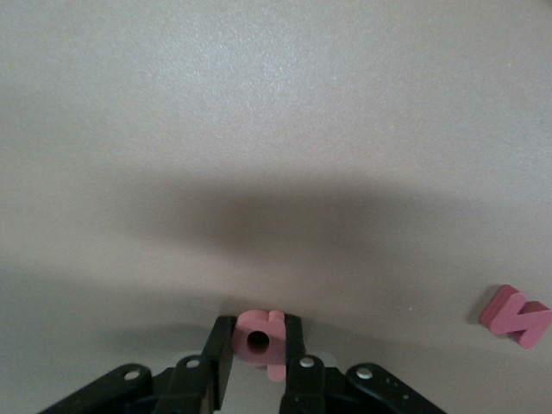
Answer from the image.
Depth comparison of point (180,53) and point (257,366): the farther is point (257,366).
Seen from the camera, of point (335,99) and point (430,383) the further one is point (430,383).
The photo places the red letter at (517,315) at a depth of 5.8 inches.
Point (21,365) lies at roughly 6.3 inches from the camera.
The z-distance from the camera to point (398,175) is 5.5 inches.
